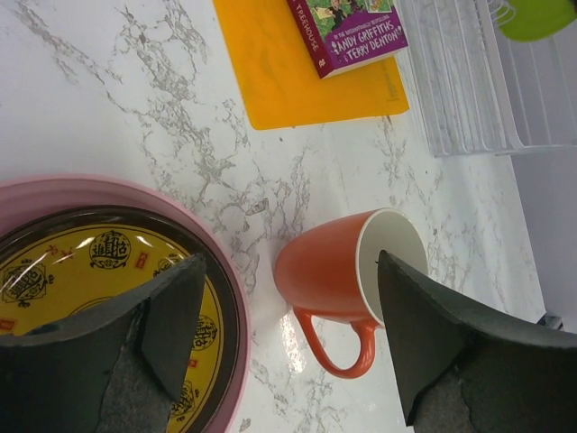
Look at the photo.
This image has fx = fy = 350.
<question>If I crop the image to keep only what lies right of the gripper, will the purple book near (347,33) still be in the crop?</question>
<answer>yes</answer>
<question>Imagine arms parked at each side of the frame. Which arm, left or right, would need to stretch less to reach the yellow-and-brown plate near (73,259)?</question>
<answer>left</answer>
